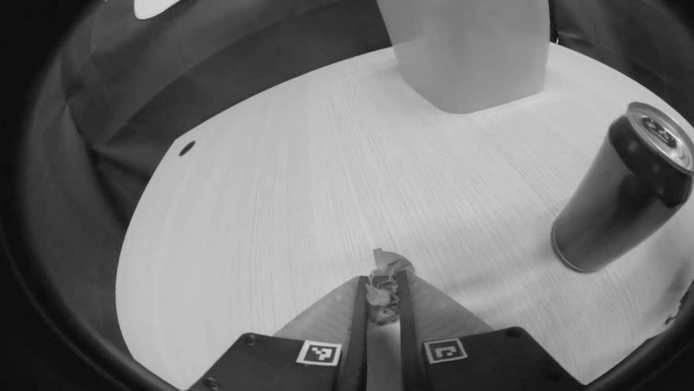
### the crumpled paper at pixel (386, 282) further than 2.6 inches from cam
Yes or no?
Yes.

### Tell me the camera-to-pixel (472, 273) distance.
Looks like 5.4 inches.

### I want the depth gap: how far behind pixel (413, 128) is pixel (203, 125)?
It's 13.5 inches farther away.

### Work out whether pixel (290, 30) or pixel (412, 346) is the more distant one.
Pixel (290, 30) is more distant.

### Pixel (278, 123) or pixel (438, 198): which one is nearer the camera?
Pretty sure it's pixel (438, 198).

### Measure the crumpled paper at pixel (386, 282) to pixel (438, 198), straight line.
About 3.7 inches apart.

